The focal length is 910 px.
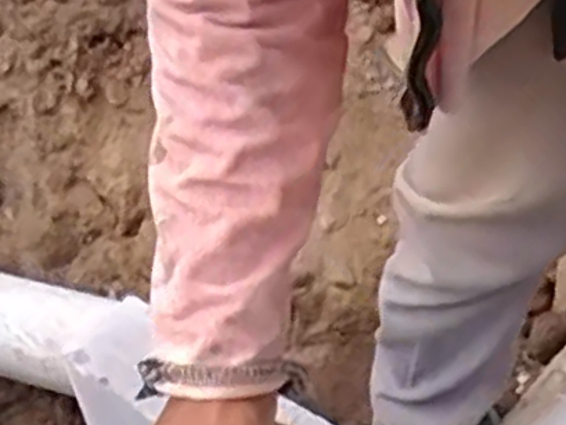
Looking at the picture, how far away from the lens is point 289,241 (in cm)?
42.2

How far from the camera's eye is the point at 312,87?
0.421 m

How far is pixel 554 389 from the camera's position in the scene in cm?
91.5

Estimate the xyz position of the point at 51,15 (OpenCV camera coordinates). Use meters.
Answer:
(-0.286, -0.241, 1.116)

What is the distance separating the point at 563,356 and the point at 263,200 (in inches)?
25.31

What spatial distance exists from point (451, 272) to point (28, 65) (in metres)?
0.649

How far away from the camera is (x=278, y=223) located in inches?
16.44

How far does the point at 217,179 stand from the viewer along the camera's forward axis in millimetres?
411

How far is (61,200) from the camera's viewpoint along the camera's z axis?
44.52 inches

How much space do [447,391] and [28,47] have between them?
2.136ft

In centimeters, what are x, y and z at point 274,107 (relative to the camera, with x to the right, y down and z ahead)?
(-0.4, -4.7, 41.0)

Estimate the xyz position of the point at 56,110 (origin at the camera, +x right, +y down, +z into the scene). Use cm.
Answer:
(-27.9, -12.5, 110.6)

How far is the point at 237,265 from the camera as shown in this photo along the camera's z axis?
41.1cm

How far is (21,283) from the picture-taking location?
41.01 inches

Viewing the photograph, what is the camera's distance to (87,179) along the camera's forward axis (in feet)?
3.688
